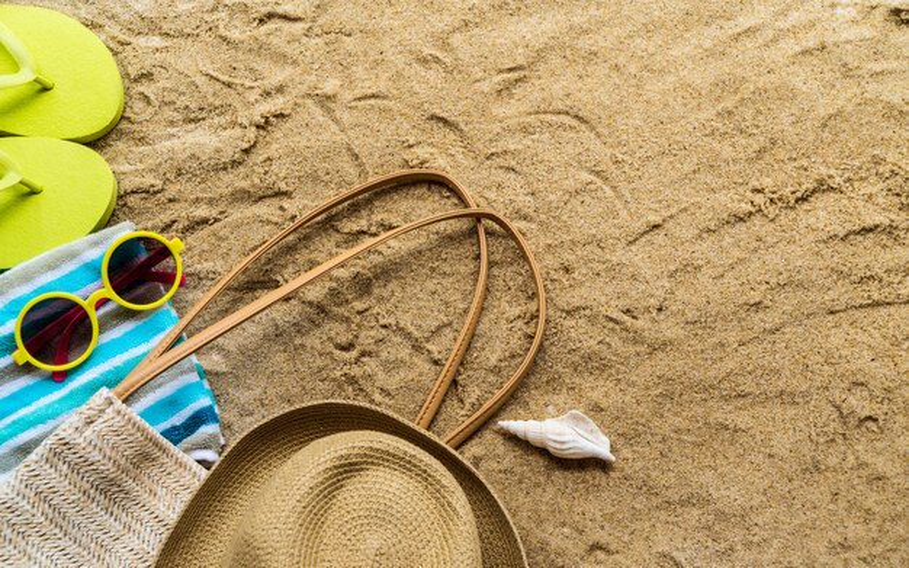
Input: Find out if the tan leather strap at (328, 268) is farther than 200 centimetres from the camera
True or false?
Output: False
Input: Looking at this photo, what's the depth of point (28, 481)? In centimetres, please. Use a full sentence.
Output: The camera sees point (28, 481) at a depth of 73.0 centimetres.
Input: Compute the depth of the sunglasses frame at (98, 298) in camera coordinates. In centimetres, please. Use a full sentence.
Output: From where the picture was taken, the sunglasses frame at (98, 298) is about 80.5 centimetres away.
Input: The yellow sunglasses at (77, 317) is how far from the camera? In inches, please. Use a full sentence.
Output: The z-distance from the camera to the yellow sunglasses at (77, 317) is 31.7 inches.
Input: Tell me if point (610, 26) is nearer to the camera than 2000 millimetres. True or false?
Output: True
